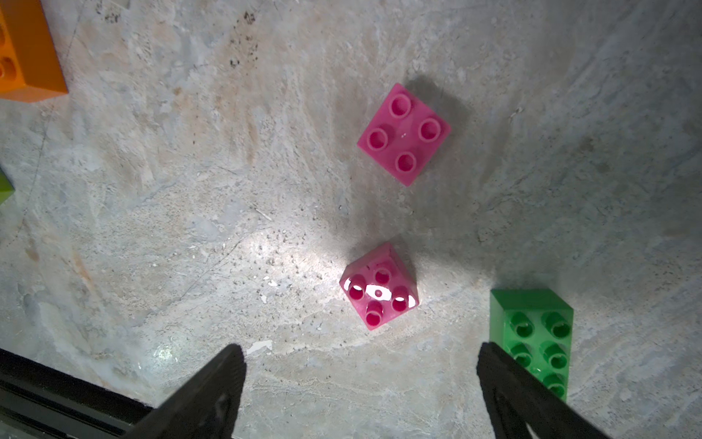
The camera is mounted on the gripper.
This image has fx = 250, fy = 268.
### Compute the depth of the square pink plastic brick at (406, 133) in camera coordinates. I need it in inches.
4.5 inches.

### How wide do my fingers need to spread to hold the square pink plastic brick at (406, 133) (inches)?
1.2 inches.

